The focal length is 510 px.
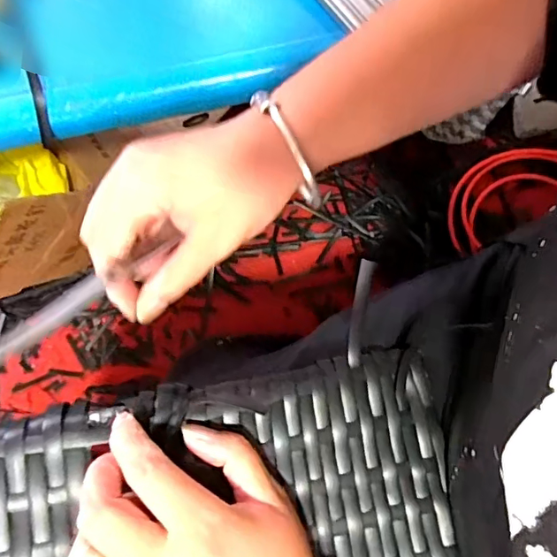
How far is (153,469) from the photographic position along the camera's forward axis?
0.248m

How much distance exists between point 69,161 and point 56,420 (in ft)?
1.699

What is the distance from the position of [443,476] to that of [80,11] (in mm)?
480

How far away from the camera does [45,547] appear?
0.887 feet

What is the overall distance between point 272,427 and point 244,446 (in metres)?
0.029

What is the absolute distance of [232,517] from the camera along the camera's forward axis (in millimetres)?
247

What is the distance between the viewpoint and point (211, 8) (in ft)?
1.511

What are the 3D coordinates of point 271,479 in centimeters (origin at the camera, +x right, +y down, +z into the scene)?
(-0.2, 10.7, 27.8)

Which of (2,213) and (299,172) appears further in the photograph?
(2,213)

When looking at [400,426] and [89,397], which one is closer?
[400,426]

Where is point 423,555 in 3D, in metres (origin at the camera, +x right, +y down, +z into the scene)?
(0.085, 0.159, 0.296)

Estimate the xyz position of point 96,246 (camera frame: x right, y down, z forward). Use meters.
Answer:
(-0.090, -0.017, 0.261)

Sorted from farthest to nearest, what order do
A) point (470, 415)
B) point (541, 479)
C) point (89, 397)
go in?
point (89, 397) → point (470, 415) → point (541, 479)

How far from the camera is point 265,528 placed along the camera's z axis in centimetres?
25.2

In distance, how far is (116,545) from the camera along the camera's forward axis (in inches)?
9.21

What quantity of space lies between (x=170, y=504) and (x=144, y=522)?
1.4cm

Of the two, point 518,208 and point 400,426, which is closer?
point 400,426

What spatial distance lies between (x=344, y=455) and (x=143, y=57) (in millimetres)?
359

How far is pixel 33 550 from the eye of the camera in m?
0.269

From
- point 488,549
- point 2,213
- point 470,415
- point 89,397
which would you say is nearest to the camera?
point 488,549

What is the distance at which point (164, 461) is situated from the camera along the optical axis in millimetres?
252

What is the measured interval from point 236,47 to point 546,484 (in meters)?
0.402

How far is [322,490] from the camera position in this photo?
0.983 feet
